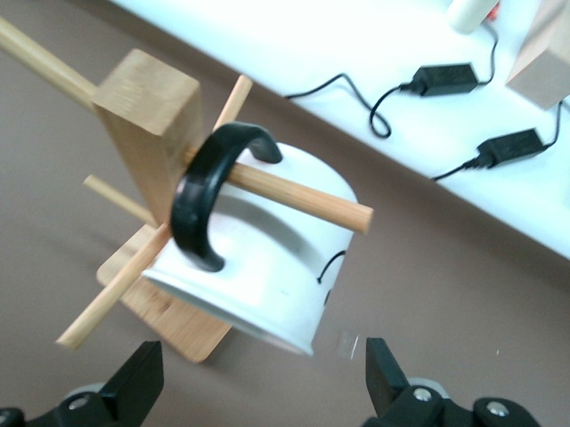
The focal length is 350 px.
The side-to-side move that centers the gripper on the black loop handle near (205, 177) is 1.8 cm to the left.
